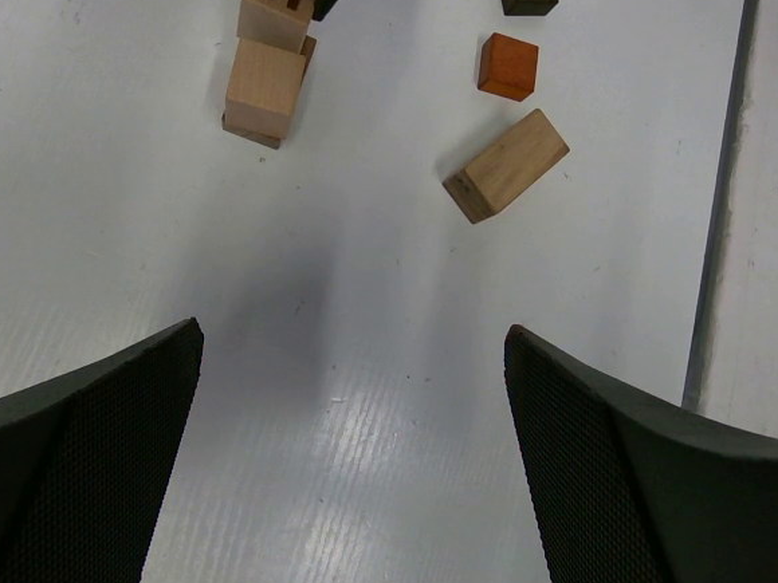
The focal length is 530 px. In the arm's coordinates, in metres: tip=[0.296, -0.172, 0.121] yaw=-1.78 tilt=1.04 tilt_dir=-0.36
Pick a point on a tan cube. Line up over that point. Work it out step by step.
Tan cube: pixel (266, 82)
Where the gripper would land: (304, 339)
Error right in the image ≈ -0.024 m
Error up in the image ≈ 0.110 m
Image right, in the arm's axes = (cos(yaw), sin(yaw)) = (cos(-1.78), sin(-1.78)) = (-0.208, -0.978)
Image up, in the arm's axes = (-sin(yaw), cos(yaw)) = (0.978, -0.208)
Move = error right * image right + error up * image up = -0.024 * (-0.208, -0.978) + 0.110 * (0.978, -0.208) = (0.113, 0.001) m
Goal = tip + move = (0.296, -0.172) + (0.113, 0.001) = (0.409, -0.171) m
Length of the move = sqrt(0.113^2 + 0.001^2) = 0.113 m
Lined up already (within 0.02 m)? 0.113 >= 0.02, so no
